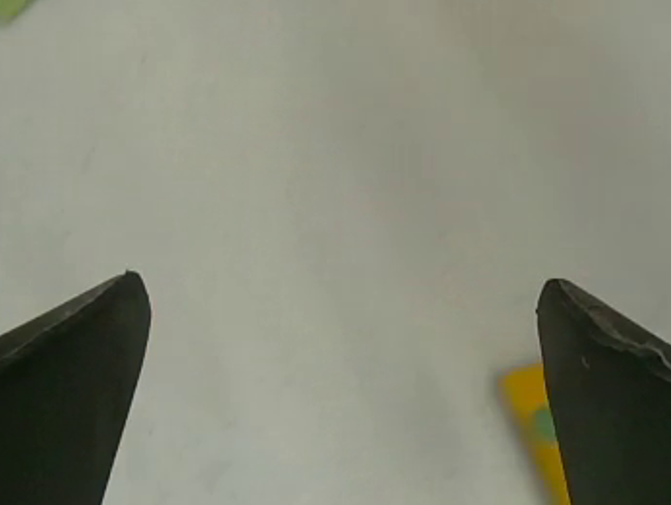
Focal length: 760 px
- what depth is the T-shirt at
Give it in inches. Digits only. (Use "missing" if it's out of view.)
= missing
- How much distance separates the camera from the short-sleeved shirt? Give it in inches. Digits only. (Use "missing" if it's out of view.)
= missing
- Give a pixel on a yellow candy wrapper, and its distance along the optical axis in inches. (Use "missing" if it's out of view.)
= <534, 415>, 12.3 inches
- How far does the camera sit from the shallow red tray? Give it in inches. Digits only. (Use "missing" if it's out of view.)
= missing
